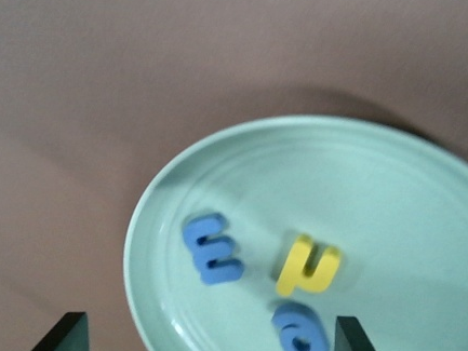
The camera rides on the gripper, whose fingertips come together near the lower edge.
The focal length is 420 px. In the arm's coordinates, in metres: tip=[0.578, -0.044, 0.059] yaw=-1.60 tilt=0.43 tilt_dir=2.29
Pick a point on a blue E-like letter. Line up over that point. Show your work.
Blue E-like letter: pixel (212, 248)
Where the gripper would land: (255, 257)
Gap right in the image: about -0.022 m
Gap up in the image: about 0.005 m
Image right, in the arm's axes = (cos(yaw), sin(yaw)) = (cos(-1.60), sin(-1.60)) = (-0.029, -1.000)
Image up, in the arm's axes = (-sin(yaw), cos(yaw)) = (1.000, -0.029)
Move = gap right * image right + gap up * image up = -0.022 * (-0.029, -1.000) + 0.005 * (1.000, -0.029) = (0.006, 0.022) m
New position = tip + move = (0.578, -0.044) + (0.006, 0.022) = (0.584, -0.022) m
Distance to move = sqrt(0.006^2 + 0.022^2) = 0.023 m
Lined up before the move (within 0.02 m)? 0.023 >= 0.02, so no
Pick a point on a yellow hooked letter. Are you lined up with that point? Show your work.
Yellow hooked letter: pixel (295, 266)
Where the gripper would land: (255, 257)
Gap right in the image: about 0.022 m
Gap up in the image: about 0.006 m (measured parallel to the ground, though from here the point appears below the landing spot)
Image right, in the arm's axes = (cos(yaw), sin(yaw)) = (cos(-1.60), sin(-1.60)) = (-0.029, -1.000)
Image up, in the arm's axes = (-sin(yaw), cos(yaw)) = (1.000, -0.029)
Move = gap right * image right + gap up * image up = 0.022 * (-0.029, -1.000) + 0.006 * (1.000, -0.029) = (0.005, -0.022) m
New position = tip + move = (0.578, -0.044) + (0.005, -0.022) = (0.583, -0.066) m
Distance to move = sqrt(0.005^2 + (-0.022)^2) = 0.023 m
Lined up (within 0.02 m)? 0.023 >= 0.02, so no
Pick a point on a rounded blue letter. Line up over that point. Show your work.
Rounded blue letter: pixel (302, 331)
Where the gripper would land: (255, 257)
Gap right in the image: about 0.027 m
Gap up in the image: about -0.034 m
Image right, in the arm's axes = (cos(yaw), sin(yaw)) = (cos(-1.60), sin(-1.60)) = (-0.029, -1.000)
Image up, in the arm's axes = (-sin(yaw), cos(yaw)) = (1.000, -0.029)
Move = gap right * image right + gap up * image up = 0.027 * (-0.029, -1.000) + (-0.034) * (1.000, -0.029) = (-0.035, -0.026) m
New position = tip + move = (0.578, -0.044) + (-0.035, -0.026) = (0.543, -0.070) m
Distance to move = sqrt((-0.035)^2 + (-0.026)^2) = 0.044 m
Lined up before the move (within 0.02 m)? 0.044 >= 0.02, so no
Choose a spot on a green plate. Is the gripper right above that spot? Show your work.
Green plate: pixel (431, 194)
Where the gripper would land: (255, 257)
Gap right in the image: about 0.077 m
Gap up in the image: about 0.047 m
Image right, in the arm's axes = (cos(yaw), sin(yaw)) = (cos(-1.60), sin(-1.60)) = (-0.029, -1.000)
Image up, in the arm's axes = (-sin(yaw), cos(yaw)) = (1.000, -0.029)
Move = gap right * image right + gap up * image up = 0.077 * (-0.029, -1.000) + 0.047 * (1.000, -0.029) = (0.045, -0.078) m
New position = tip + move = (0.578, -0.044) + (0.045, -0.078) = (0.623, -0.122) m
Distance to move = sqrt(0.045^2 + (-0.078)^2) = 0.090 m
Lined up (within 0.02 m)? 0.090 >= 0.02, so no
